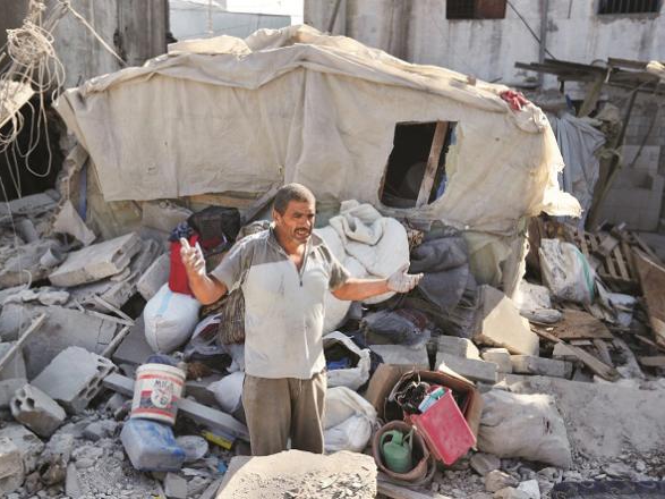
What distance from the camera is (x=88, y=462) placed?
13.0ft

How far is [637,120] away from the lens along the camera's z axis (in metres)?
14.0

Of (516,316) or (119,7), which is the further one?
(119,7)

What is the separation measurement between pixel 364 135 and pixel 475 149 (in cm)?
111

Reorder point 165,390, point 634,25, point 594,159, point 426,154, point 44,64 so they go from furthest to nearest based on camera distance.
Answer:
1. point 634,25
2. point 594,159
3. point 426,154
4. point 44,64
5. point 165,390

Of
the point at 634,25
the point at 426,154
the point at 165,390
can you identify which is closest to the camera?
the point at 165,390

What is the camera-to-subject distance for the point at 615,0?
44.5 ft

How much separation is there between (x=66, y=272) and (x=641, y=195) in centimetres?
1246

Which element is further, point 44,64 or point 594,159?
point 594,159

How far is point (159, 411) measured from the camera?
4104 millimetres

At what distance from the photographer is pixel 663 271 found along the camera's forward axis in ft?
25.9

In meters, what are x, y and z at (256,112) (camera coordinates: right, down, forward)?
(-0.79, -1.43, 6.41)

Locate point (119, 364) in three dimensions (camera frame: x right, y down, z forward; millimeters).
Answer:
(-1794, 969, 5174)

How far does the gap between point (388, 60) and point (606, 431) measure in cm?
409

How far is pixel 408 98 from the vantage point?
600 centimetres

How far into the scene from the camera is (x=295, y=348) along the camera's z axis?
3.04m

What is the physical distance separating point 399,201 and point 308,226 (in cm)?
393

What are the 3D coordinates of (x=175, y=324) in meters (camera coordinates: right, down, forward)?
(-1.33, 0.64, 5.19)

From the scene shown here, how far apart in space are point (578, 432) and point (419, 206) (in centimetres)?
263

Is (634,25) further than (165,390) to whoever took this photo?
Yes

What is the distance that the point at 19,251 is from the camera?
6871 millimetres

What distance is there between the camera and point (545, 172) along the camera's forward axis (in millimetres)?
5907

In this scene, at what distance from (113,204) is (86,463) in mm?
3764
